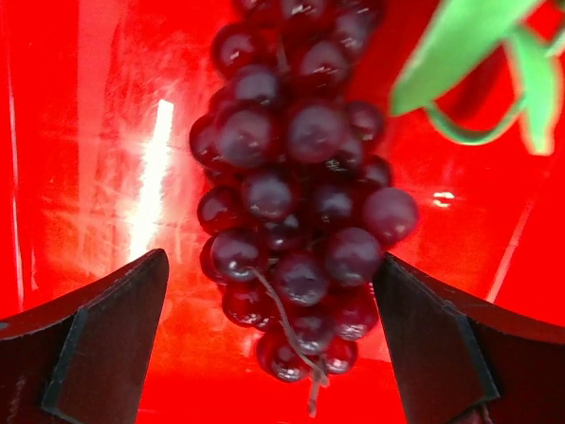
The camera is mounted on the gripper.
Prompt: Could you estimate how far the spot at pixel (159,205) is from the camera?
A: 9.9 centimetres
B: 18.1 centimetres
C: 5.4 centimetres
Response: B

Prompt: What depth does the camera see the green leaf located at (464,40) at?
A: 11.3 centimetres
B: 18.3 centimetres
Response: A

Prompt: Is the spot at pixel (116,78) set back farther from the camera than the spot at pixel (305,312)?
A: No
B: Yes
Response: B

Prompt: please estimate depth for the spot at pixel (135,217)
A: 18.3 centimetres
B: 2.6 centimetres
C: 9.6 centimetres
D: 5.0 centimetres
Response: A

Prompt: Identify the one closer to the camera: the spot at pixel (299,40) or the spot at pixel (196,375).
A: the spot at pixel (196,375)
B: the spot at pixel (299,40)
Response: B

